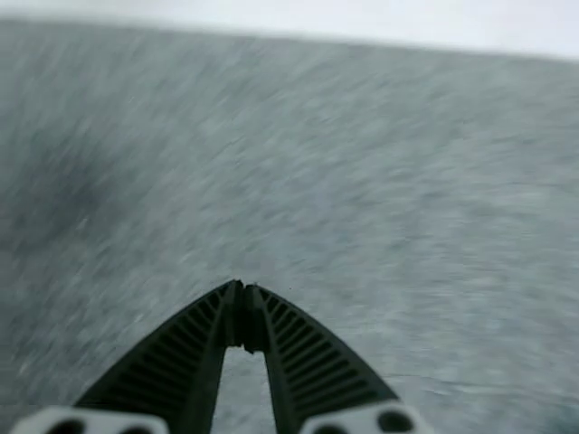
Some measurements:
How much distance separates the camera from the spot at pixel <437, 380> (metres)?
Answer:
0.304
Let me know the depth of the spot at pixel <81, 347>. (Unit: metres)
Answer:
0.301
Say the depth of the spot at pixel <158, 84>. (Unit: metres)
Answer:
0.369
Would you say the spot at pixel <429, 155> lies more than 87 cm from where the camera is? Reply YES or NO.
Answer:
NO
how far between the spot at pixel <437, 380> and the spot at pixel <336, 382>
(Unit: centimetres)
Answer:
25.5
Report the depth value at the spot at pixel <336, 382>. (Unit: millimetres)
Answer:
86
